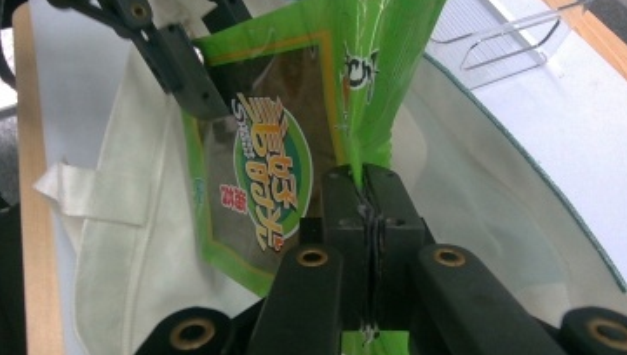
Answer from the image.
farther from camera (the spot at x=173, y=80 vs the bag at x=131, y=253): the bag at x=131, y=253
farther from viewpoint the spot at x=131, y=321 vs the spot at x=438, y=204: the spot at x=438, y=204
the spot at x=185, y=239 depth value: 0.217 meters
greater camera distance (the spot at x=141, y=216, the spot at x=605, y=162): the spot at x=605, y=162
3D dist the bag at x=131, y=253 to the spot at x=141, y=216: 0.019 meters
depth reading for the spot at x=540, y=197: 0.144 meters
